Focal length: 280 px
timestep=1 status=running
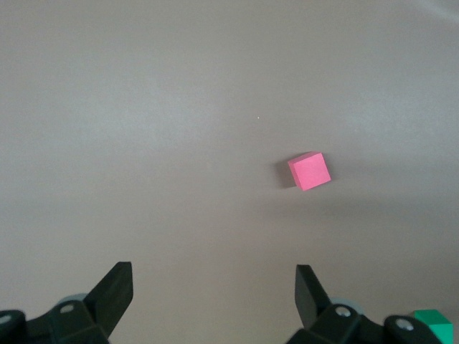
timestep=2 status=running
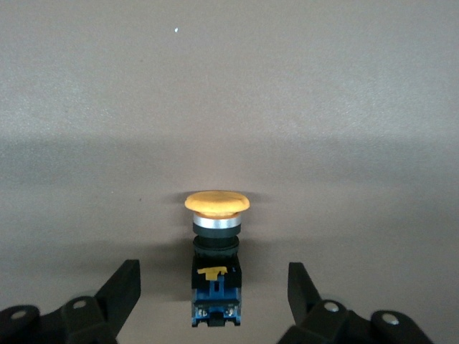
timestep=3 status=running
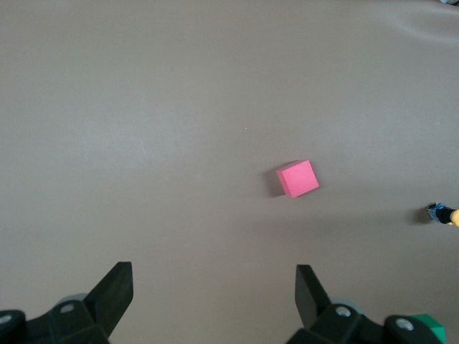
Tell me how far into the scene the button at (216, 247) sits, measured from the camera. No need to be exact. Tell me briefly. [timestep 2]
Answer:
Roughly 16 centimeters from the viewpoint.
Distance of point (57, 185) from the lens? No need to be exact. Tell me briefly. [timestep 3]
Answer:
60 centimeters, roughly.
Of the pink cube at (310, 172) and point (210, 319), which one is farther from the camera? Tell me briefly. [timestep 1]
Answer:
The farther one is point (210, 319).
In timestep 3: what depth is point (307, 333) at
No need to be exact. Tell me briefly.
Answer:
Depth: 9 centimeters.
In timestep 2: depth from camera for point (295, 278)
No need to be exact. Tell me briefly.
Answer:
13 centimeters, roughly.
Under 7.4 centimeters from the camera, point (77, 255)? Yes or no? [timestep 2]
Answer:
no
